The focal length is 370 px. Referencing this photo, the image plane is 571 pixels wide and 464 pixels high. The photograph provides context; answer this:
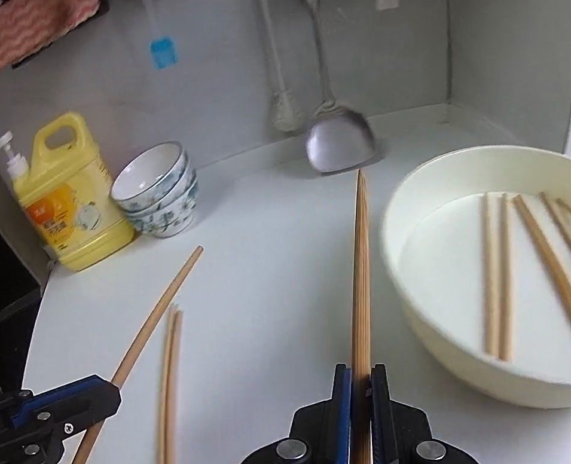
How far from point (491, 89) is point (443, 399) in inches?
17.69

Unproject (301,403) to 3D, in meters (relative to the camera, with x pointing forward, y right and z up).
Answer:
(0.277, 0.009, -0.138)

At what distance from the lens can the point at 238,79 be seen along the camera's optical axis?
50.4 cm

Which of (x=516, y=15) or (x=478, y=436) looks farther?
(x=516, y=15)

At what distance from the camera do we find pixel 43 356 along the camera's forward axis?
408mm

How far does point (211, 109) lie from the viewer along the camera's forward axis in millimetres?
522

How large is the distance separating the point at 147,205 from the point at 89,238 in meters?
0.126

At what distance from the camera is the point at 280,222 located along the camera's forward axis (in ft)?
1.544

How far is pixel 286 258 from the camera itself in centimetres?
41.6

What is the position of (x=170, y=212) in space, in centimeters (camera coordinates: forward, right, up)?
(47.2, -15.2, 2.9)

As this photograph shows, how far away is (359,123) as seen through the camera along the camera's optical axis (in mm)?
491

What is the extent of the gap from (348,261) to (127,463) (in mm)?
306

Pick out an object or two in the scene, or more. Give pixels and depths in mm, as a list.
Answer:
- bowl (415, 304): 226 mm

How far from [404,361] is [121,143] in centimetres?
49.1

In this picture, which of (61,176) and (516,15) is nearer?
(516,15)

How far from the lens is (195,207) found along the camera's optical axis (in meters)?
0.556

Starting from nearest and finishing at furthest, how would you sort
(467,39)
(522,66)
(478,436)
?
1. (478,436)
2. (522,66)
3. (467,39)

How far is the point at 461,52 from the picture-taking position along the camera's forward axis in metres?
0.497
